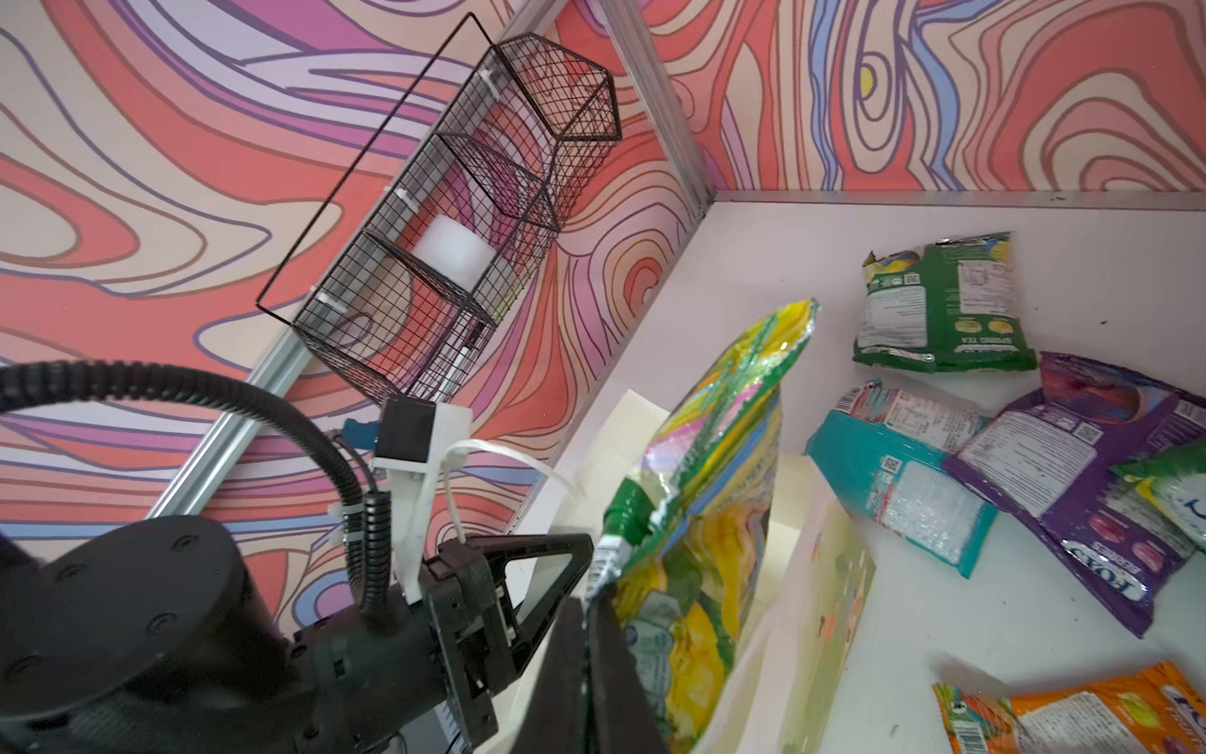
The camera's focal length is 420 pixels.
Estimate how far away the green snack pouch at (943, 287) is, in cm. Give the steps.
Physical size ≈ 14.0 cm
Opposite edges: (942, 240), (945, 371)
Apparent size = sqrt((945 - 942)^2 + (371 - 240)^2) = 131 px
Distance from the camera = focal length * physical size / apparent size = 420 * 14.0 / 131 = 44.9 cm
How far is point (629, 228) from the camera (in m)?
0.704
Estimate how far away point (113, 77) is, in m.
0.331
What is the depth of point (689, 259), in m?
0.698
